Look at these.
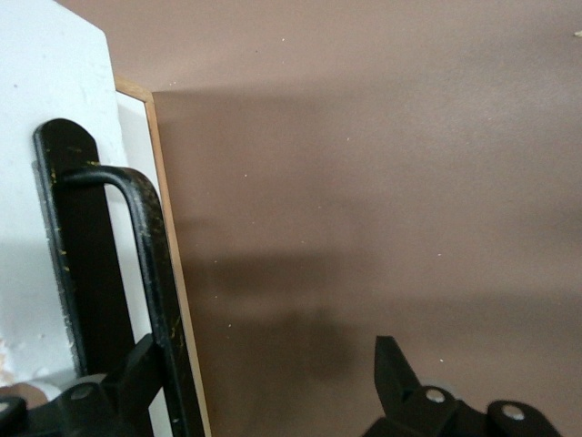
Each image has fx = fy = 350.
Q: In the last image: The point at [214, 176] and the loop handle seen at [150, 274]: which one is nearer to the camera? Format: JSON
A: {"answer": "loop handle seen at [150, 274]"}
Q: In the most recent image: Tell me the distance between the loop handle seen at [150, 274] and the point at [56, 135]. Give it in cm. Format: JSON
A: {"answer_cm": 7.8}
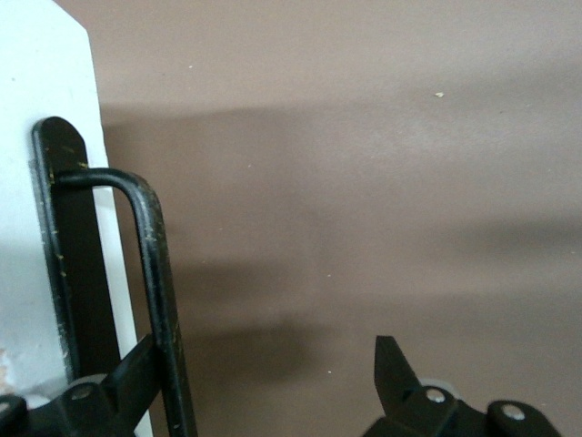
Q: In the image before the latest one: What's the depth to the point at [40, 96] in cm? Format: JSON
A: {"answer_cm": 15.3}
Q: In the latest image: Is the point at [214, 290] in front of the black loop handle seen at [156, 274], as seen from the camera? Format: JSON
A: {"answer": false}
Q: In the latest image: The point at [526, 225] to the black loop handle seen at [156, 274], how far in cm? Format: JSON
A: {"answer_cm": 27.4}
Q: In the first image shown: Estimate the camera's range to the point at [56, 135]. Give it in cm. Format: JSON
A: {"answer_cm": 15.1}
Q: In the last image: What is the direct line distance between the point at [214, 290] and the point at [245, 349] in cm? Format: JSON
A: {"answer_cm": 5.5}
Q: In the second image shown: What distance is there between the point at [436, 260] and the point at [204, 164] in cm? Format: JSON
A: {"answer_cm": 19.9}
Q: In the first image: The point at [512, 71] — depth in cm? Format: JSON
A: {"answer_cm": 23.3}
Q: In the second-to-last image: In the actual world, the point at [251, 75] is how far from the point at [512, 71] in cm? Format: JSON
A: {"answer_cm": 18.4}
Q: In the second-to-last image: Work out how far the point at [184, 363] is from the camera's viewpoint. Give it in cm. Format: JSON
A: {"answer_cm": 14.1}
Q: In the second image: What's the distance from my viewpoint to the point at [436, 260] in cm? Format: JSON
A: {"answer_cm": 27.7}
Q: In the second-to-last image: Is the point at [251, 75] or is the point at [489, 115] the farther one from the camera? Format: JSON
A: {"answer": "point at [251, 75]"}
